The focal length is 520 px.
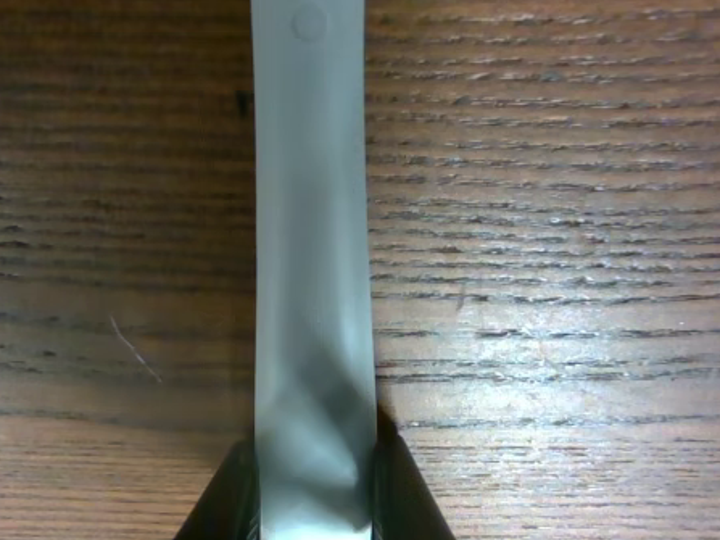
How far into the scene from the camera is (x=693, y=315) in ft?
0.297

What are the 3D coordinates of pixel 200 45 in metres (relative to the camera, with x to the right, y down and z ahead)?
(-0.021, -0.029, 0.066)

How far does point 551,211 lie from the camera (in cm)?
8.1

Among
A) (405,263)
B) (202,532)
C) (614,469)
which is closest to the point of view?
(202,532)

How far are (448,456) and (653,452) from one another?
38mm

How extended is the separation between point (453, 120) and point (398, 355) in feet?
0.126

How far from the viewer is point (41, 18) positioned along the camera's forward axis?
62 millimetres

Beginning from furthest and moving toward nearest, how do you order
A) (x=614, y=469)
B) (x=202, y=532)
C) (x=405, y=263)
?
(x=614, y=469)
(x=405, y=263)
(x=202, y=532)

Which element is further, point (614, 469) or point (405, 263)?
point (614, 469)

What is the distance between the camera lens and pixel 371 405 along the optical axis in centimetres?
8.9

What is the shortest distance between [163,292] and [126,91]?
3.1 centimetres

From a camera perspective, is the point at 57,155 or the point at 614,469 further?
the point at 614,469

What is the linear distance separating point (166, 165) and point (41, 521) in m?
0.081

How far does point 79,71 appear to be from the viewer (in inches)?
2.58

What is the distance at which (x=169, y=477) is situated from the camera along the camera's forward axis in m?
0.096

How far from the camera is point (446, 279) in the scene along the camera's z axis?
0.275ft

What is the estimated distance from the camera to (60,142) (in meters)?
0.069

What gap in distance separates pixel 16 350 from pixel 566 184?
9.1 cm

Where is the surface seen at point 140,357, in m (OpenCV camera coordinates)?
(-0.037, 0.015, 0.084)

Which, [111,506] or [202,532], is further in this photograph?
[111,506]

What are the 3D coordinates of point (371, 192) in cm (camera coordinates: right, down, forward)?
(0.1, -1.1, 7.7)

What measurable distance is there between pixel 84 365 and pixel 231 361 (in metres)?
0.025

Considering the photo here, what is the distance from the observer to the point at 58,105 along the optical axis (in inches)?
2.63
